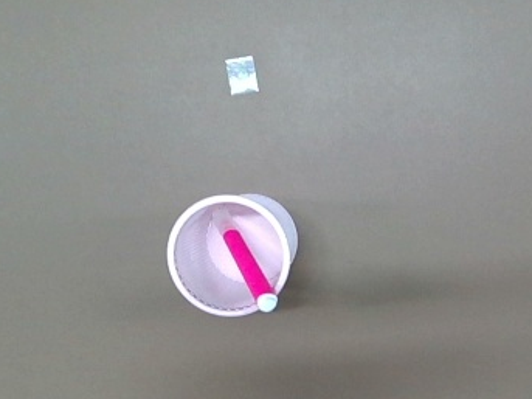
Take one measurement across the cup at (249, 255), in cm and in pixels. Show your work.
Physical size ≈ 9.4 cm
Edge pixels: (168, 255), (295, 255)
Size in pixels = 295 - 168 = 127 px
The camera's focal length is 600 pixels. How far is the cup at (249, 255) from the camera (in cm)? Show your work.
Distance from the camera = focal length * physical size / size in pixels = 600 * 9.4 / 127 = 44.4 cm
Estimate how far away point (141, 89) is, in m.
0.518
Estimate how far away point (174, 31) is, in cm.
51.0
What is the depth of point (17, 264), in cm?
54.4
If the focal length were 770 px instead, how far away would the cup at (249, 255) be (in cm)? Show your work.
Distance from the camera = focal length * physical size / size in pixels = 770 * 9.4 / 127 = 57.0 cm
